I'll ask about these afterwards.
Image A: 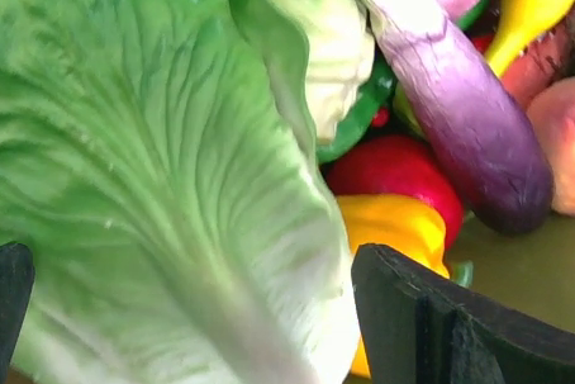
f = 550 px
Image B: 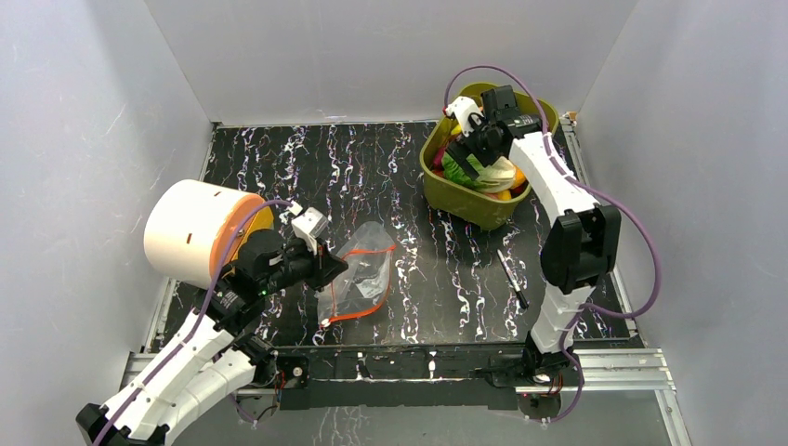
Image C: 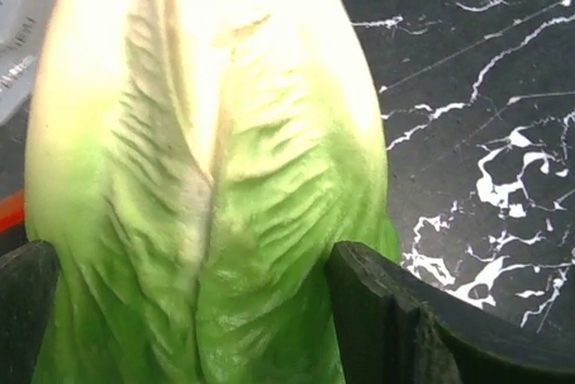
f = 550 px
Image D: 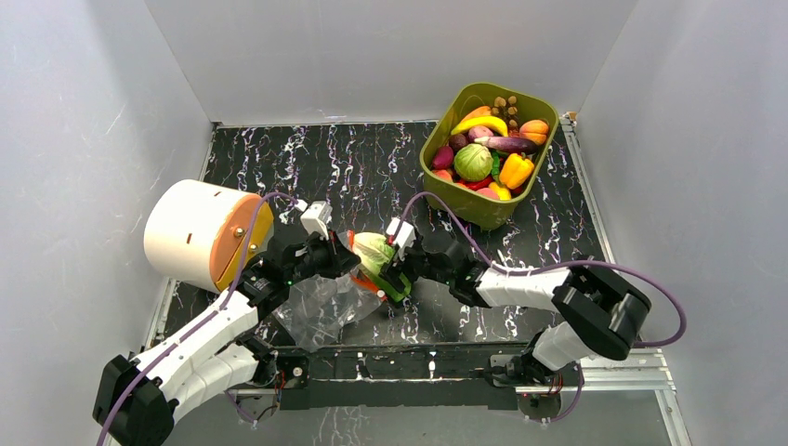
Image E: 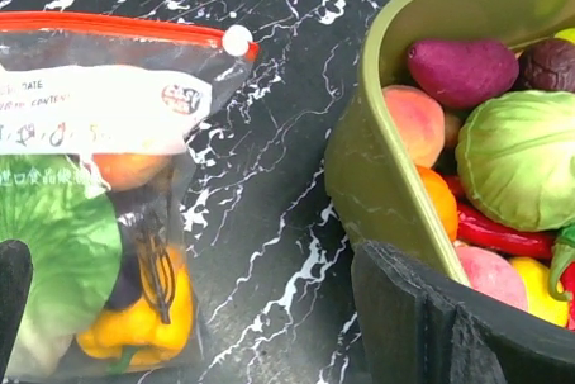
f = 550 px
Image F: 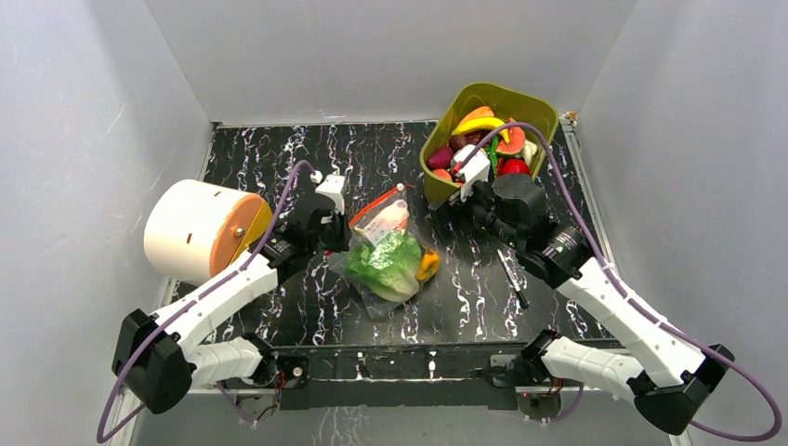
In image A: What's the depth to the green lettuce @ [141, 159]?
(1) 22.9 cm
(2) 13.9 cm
2
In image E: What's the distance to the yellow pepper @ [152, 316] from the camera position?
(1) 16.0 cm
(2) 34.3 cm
2
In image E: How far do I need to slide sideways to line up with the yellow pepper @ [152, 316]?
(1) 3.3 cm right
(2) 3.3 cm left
2
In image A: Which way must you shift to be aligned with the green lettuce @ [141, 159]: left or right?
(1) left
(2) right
1
